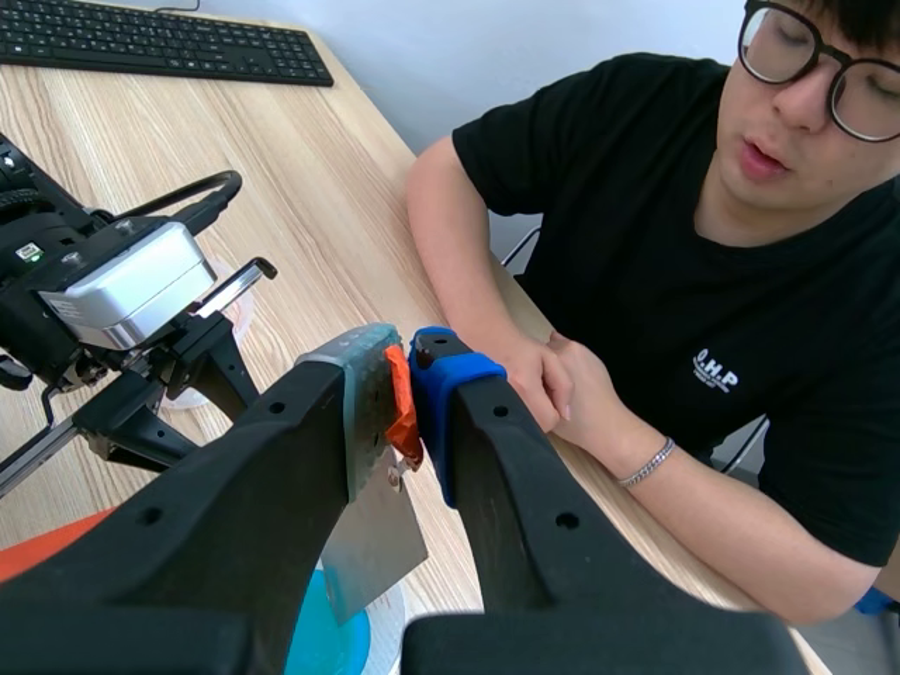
Question: Width of the forearm at pixel x=447, y=211 greater than 0.04 m? (yes/no)
Answer: Yes

